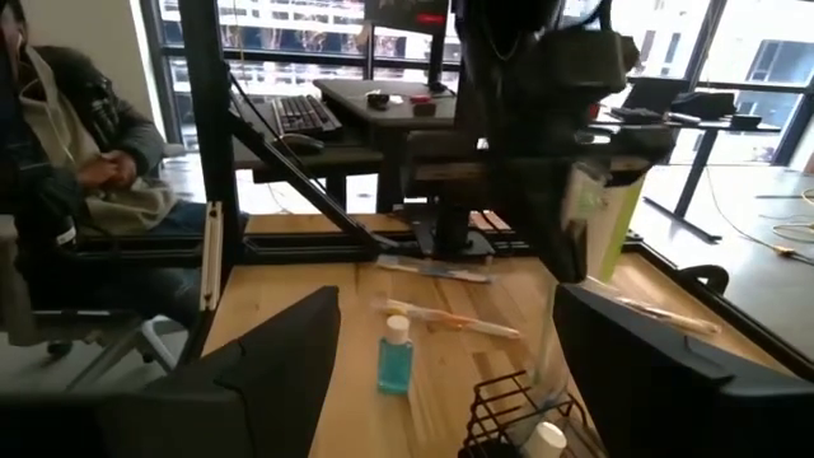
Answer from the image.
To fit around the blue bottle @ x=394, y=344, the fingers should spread 3.5 cm.
